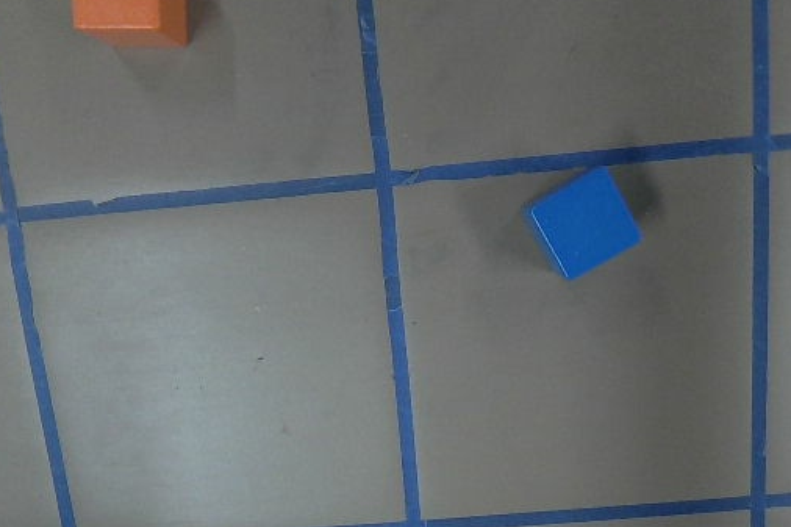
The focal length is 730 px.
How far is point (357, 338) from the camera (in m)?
0.487
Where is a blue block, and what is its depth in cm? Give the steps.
Pixel: (583, 222)
Edge pixels: (544, 246), (623, 201)
Span in the image = √((623 - 544)² + (246 - 201)²) = 91 px
Physical span ≈ 5.1 cm
Depth = focal length × physical span / span in the image = 730 × 5.1 / 91 = 40.9 cm
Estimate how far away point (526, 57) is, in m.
0.449
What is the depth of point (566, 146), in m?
0.458
